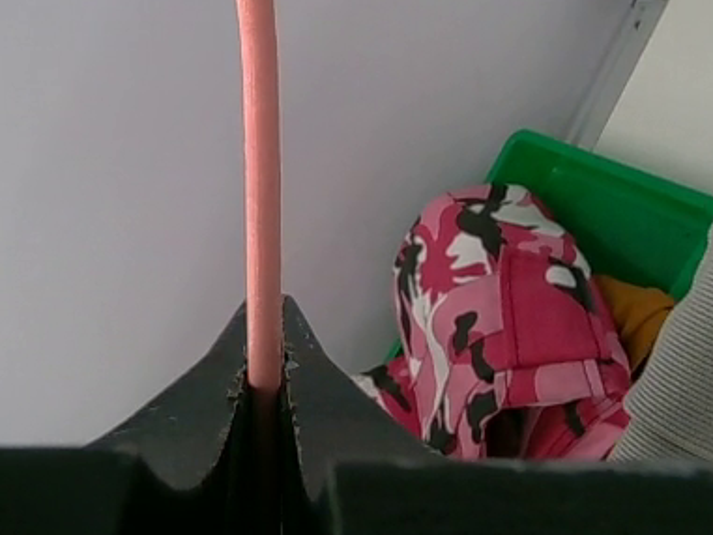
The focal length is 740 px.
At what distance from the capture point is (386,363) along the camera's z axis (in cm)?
73.8

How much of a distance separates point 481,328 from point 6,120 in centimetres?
40.3

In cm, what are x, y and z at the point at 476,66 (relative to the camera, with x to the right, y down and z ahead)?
(11.9, -20.2, 73.4)

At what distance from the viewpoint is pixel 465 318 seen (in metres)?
0.540

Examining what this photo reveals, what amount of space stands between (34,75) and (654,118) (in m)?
0.533

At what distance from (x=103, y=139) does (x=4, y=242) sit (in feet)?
0.396

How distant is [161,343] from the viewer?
689mm

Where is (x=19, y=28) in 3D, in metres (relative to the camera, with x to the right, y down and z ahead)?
(-0.265, -0.187, 0.541)

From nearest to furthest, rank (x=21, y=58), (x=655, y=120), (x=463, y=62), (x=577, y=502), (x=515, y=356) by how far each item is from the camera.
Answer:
(x=577, y=502) → (x=515, y=356) → (x=21, y=58) → (x=655, y=120) → (x=463, y=62)

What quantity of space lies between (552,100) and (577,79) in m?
0.036

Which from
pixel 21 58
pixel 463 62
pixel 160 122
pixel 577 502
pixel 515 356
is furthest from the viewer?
pixel 463 62

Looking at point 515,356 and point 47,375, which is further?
point 47,375

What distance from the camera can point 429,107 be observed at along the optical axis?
728 mm

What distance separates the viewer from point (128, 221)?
633mm

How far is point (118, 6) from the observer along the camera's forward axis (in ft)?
1.861

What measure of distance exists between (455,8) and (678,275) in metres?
0.324

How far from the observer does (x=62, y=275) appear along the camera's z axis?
62.5 centimetres

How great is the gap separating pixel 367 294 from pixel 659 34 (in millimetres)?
373

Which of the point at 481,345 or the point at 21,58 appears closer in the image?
the point at 481,345

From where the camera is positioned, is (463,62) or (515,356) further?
(463,62)

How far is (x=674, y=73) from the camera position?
0.665 metres

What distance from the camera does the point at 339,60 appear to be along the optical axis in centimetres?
66.8

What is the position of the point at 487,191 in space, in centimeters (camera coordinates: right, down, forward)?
(12.0, -7.1, 69.1)
